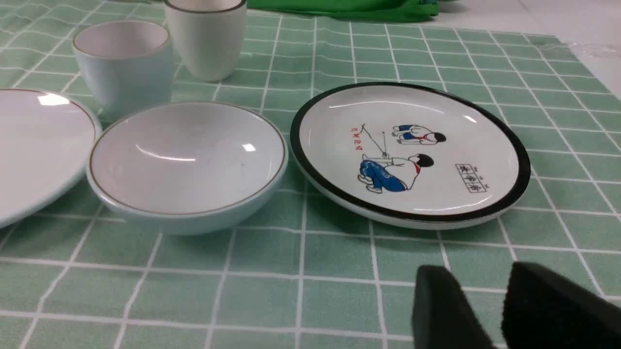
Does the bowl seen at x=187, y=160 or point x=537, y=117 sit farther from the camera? Point x=537, y=117
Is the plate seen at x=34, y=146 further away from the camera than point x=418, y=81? No
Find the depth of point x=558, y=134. ~43.4 cm
